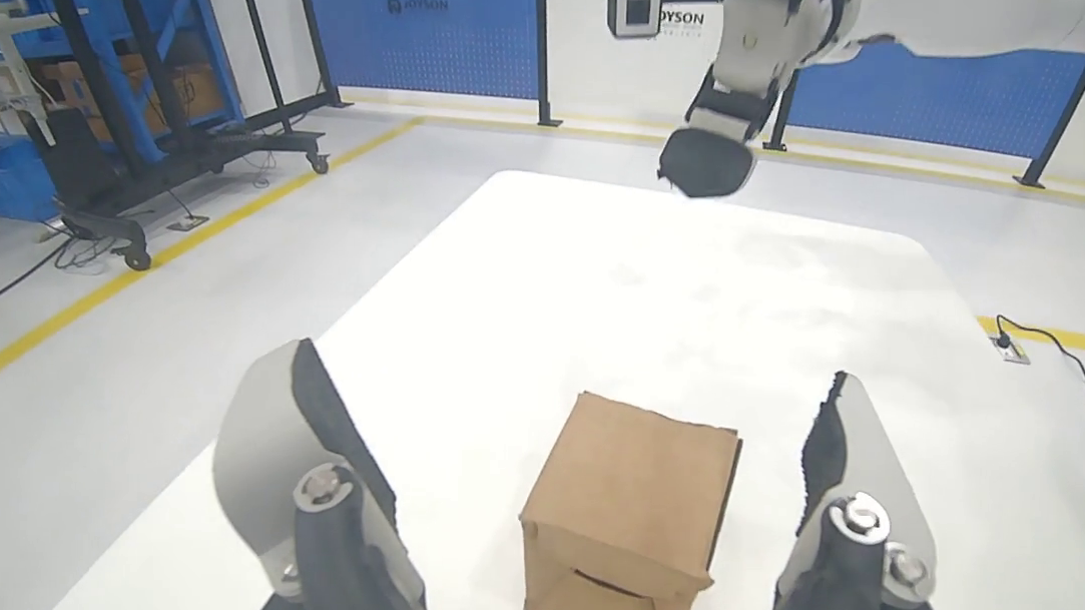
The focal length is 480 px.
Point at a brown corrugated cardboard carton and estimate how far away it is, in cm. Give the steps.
Location: (620, 518)
Endpoints: (527, 500), (713, 550)
Size in the image = √((713 - 527)² + (550 - 500)²) = 193 px
Physical size ≈ 7.3 cm
Distance from the camera = focal length · physical size / size in the image = 480 · 7.3 / 193 = 18.2 cm
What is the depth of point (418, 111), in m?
3.15
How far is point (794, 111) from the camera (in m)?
2.75
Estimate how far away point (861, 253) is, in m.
0.59
